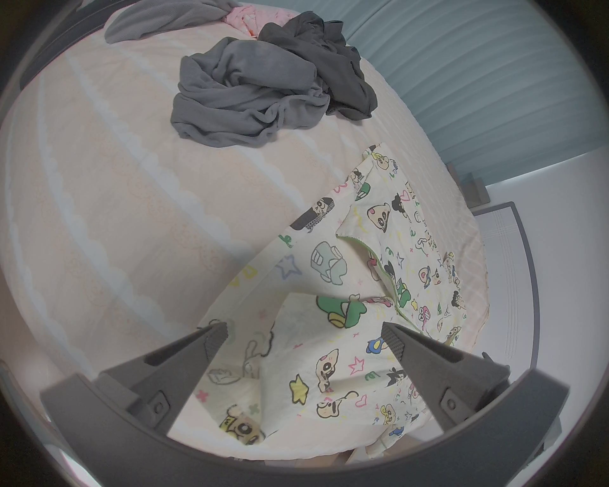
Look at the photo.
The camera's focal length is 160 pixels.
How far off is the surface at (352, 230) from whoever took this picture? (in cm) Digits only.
17.2

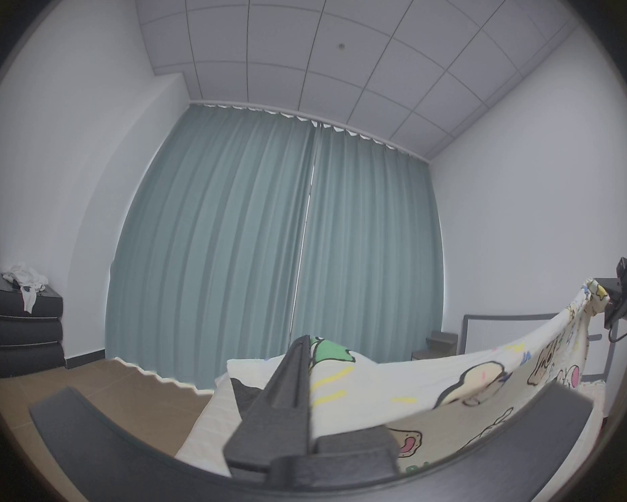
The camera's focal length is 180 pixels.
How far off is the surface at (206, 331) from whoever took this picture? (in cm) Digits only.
113.9

